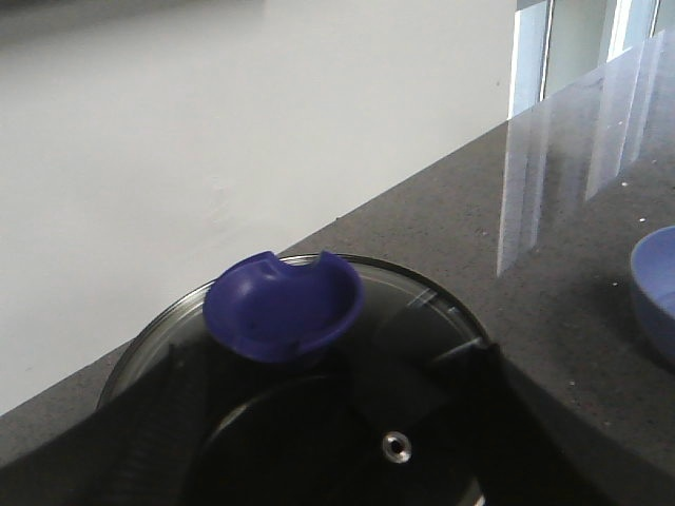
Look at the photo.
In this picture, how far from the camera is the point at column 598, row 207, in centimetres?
58.2 cm or so.
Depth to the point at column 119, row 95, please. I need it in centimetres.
Roughly 37.6 cm from the viewpoint.
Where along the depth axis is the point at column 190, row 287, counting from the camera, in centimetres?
49.2 cm or so.
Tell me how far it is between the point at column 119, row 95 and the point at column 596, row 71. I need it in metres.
Approximately 0.858 m.
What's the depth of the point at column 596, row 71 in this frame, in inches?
About 37.0 in from the camera.
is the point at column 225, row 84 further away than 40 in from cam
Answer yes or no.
No
